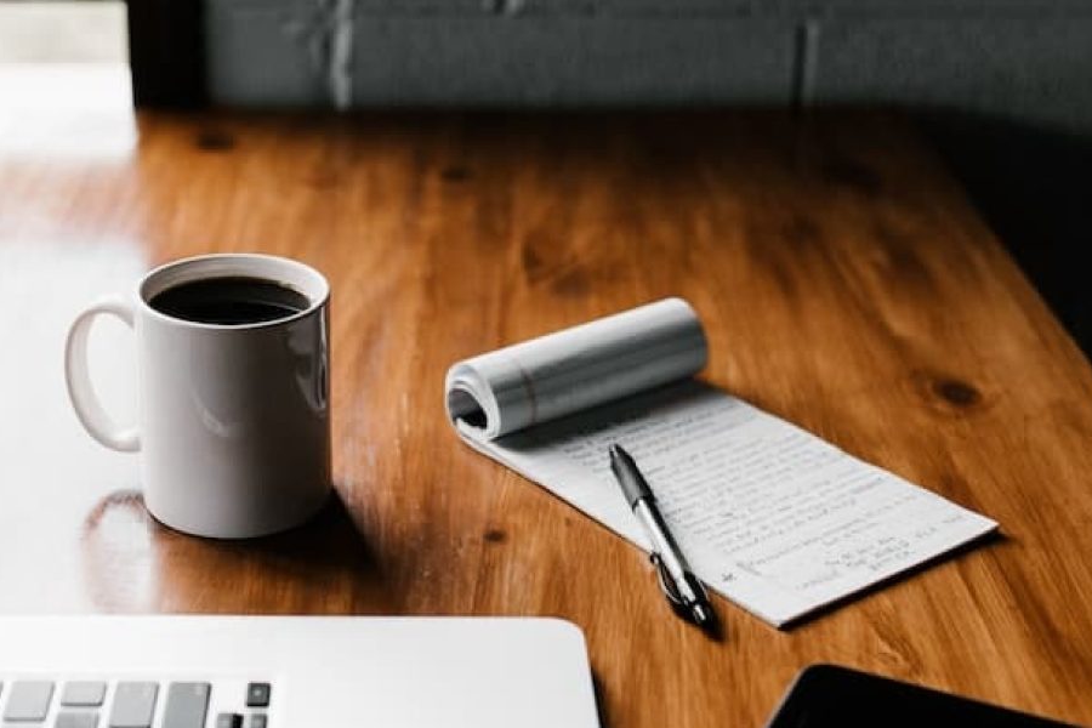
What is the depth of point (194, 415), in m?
0.81
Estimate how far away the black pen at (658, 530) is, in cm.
80.6
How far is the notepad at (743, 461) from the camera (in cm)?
90.8
